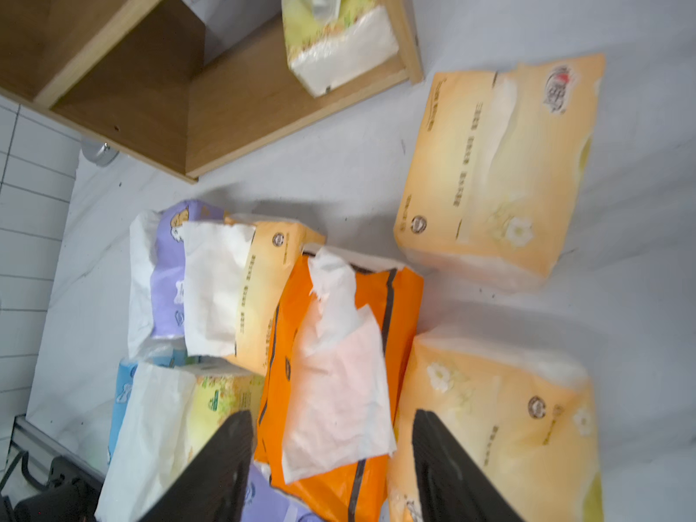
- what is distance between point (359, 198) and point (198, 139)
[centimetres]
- Roughly 25.9 centimetres.
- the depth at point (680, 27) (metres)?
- Its depth is about 0.198 metres.
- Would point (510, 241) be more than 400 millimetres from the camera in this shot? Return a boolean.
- false
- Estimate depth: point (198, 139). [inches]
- Close to 15.2 inches.
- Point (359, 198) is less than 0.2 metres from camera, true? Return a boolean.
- false
